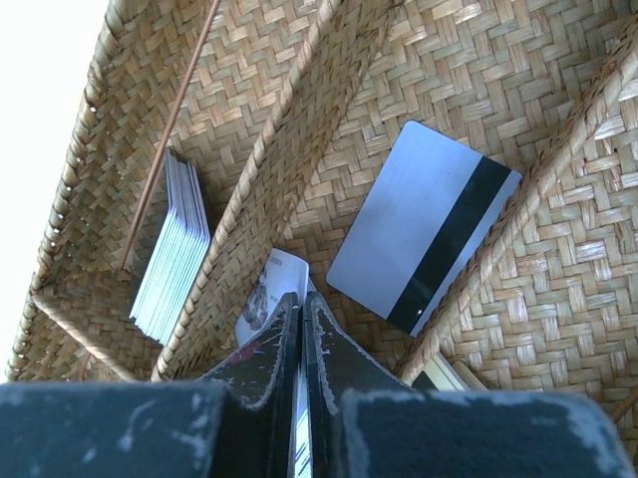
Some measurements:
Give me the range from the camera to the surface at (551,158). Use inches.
4.9 in
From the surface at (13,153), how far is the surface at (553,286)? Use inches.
13.0 in
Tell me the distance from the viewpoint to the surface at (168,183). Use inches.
7.4 in
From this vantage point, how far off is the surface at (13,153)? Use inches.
11.2 in
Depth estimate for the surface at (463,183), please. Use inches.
7.1 in
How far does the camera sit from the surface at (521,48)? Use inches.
6.6 in
